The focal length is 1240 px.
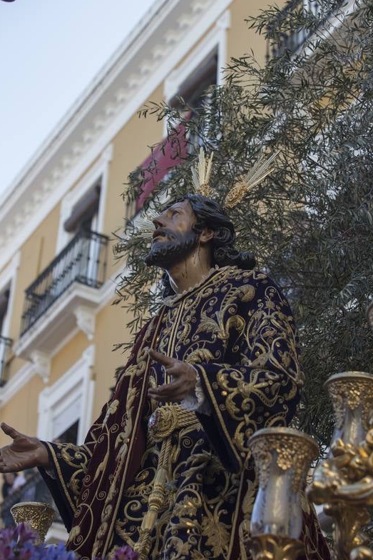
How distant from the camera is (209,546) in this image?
3.86 meters

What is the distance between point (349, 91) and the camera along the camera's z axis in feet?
24.2

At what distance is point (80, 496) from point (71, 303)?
11.2 metres

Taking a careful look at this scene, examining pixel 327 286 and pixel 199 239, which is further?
pixel 327 286

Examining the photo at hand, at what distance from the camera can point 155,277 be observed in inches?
290

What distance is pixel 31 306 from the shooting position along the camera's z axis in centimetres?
1719

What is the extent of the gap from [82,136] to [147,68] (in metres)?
1.70

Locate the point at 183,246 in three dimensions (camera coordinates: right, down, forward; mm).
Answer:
(-11, -134, 4920)

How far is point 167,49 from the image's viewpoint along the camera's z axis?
1681cm

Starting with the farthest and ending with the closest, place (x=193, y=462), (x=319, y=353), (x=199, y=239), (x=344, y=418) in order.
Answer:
(x=319, y=353), (x=199, y=239), (x=193, y=462), (x=344, y=418)

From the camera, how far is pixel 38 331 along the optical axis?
636 inches

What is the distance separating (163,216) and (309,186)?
217 centimetres

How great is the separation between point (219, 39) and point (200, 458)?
11665mm

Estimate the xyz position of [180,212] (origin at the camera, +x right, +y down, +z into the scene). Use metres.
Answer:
(-0.02, -0.27, 5.04)

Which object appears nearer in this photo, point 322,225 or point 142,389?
point 142,389

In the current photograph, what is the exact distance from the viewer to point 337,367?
634 cm

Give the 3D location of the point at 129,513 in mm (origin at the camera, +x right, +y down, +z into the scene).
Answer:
(-188, 769, 4087)

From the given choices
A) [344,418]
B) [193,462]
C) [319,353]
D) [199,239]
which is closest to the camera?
[344,418]

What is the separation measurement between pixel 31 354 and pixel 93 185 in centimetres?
266

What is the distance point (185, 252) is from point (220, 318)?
52cm

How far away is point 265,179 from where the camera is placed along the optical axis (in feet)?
23.6

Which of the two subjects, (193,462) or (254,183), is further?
(254,183)

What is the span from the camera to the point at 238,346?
4482 mm
